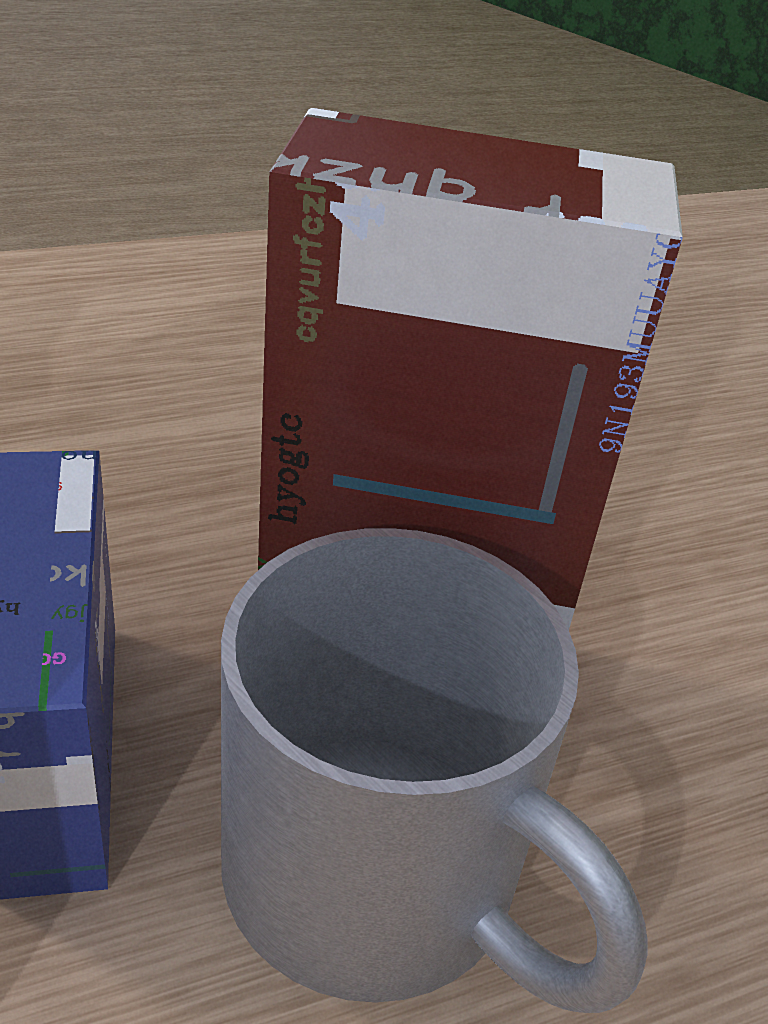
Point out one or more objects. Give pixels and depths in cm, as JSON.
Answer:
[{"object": "box", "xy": [456, 337], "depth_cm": 25.0}]

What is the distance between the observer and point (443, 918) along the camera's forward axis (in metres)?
0.24

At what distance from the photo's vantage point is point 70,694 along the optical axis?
0.23 meters

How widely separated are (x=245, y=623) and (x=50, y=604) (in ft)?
0.15

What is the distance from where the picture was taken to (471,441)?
0.27 meters

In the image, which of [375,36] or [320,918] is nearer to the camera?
[320,918]

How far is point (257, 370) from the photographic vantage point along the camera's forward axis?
1.535ft

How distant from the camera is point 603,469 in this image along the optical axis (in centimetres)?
26.6

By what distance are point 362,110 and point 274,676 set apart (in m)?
2.60

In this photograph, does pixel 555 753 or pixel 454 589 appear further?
pixel 454 589

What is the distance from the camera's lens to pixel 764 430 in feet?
1.54

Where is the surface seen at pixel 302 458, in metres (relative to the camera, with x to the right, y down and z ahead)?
(-0.021, -0.014, 0.279)

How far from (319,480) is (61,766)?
0.09 meters

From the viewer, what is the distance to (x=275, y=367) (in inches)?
10.35

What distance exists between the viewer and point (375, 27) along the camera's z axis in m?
3.20

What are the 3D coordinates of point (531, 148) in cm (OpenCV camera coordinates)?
(3.4, -8.5, 25.5)

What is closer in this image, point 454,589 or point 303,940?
point 303,940

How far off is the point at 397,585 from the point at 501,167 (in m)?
0.10
